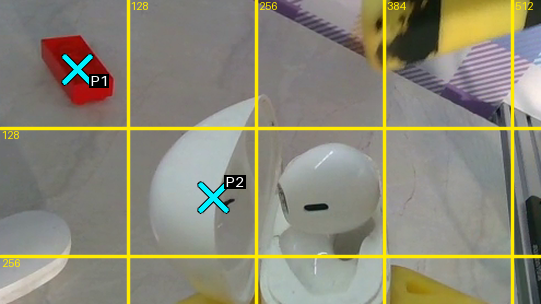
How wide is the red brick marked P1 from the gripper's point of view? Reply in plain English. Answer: Somewhere near 0.036 m.
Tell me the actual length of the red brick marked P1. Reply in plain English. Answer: Maybe 0.067 m.
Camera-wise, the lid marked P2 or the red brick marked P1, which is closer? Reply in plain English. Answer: The lid is nearer the lens.
